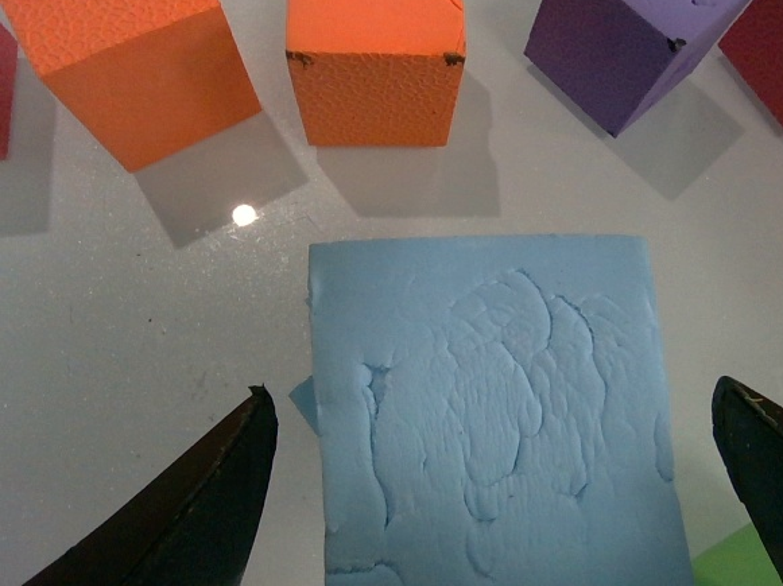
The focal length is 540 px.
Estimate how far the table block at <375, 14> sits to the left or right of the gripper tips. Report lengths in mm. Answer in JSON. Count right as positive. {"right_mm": -27}
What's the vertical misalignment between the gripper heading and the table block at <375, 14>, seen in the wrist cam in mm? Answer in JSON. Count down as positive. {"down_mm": -54}
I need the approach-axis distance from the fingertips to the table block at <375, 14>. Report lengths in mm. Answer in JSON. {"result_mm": 120}
